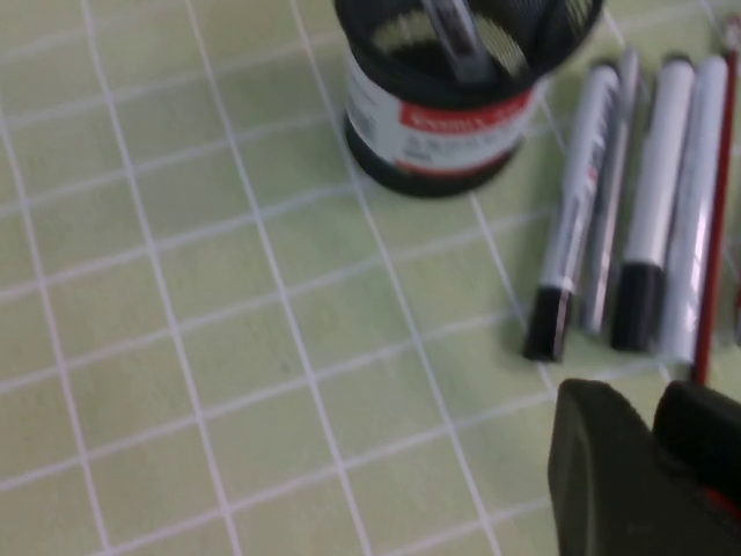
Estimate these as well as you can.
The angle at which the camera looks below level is 73°.
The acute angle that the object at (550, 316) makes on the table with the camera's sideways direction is 74°.
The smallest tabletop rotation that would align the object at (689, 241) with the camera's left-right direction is 76°.
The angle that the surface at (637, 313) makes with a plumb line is 74°.
